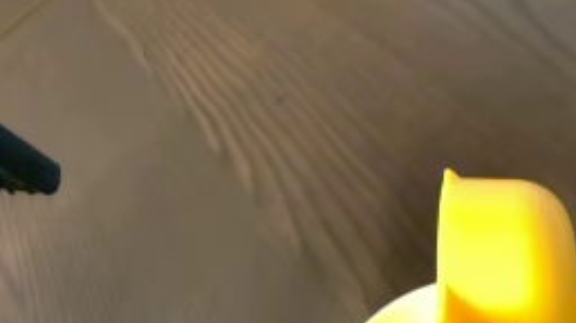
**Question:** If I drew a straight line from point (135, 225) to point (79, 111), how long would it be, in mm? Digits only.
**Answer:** 193

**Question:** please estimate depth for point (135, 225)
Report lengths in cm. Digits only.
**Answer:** 57.0

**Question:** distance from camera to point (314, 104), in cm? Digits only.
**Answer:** 54.5

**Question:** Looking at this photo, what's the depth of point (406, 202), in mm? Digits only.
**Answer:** 442

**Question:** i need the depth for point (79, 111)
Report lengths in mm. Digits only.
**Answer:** 719

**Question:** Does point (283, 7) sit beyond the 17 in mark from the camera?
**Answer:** Yes

